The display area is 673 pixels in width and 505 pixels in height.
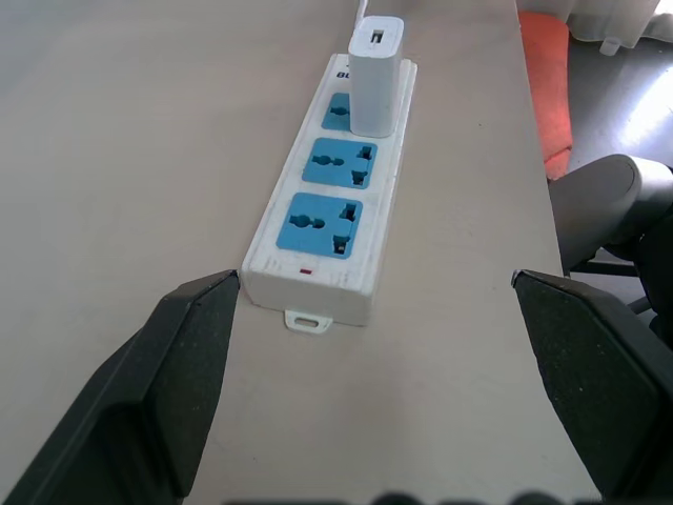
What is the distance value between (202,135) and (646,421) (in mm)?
269

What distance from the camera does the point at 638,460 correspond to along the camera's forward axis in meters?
0.062

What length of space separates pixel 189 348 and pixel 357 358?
122mm

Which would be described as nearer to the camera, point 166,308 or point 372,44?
point 166,308

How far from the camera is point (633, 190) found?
1.191 ft

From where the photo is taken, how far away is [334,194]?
0.201 m

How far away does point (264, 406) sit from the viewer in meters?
0.172

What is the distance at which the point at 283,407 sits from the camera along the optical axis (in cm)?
17.2

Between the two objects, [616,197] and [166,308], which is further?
[616,197]

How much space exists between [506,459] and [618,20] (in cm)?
173.1

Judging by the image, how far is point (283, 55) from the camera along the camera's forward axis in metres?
0.321

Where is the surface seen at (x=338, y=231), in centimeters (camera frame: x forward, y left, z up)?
(18.7, -0.1, 1.0)

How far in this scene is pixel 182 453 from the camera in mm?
68

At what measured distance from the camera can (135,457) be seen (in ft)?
0.201

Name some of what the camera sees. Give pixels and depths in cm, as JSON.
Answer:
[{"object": "white charger", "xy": [376, 75], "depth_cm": 19.3}]

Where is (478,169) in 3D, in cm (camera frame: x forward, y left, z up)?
(24.9, -8.6, 5.0)

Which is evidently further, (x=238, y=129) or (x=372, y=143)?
(x=238, y=129)

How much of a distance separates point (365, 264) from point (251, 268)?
49 millimetres
